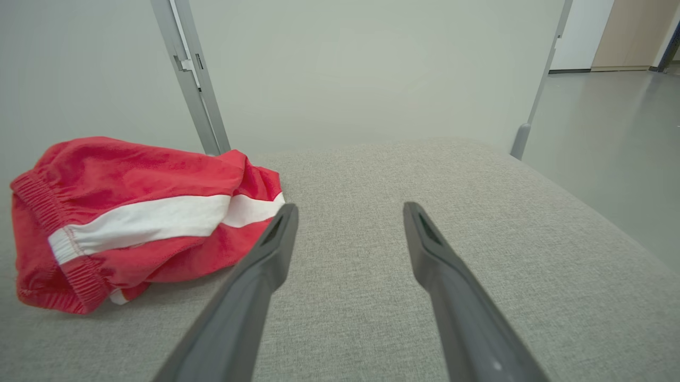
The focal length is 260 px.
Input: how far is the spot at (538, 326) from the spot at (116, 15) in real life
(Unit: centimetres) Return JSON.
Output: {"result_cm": 89.1}
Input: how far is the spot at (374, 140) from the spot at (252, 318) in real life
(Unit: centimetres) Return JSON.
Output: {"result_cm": 78.7}
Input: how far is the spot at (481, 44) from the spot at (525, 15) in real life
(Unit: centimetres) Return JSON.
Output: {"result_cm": 13.6}
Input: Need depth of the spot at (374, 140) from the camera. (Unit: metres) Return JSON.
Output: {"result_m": 0.819}
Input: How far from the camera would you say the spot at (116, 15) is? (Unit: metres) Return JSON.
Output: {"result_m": 0.557}
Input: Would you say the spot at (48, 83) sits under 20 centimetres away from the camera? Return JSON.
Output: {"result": false}
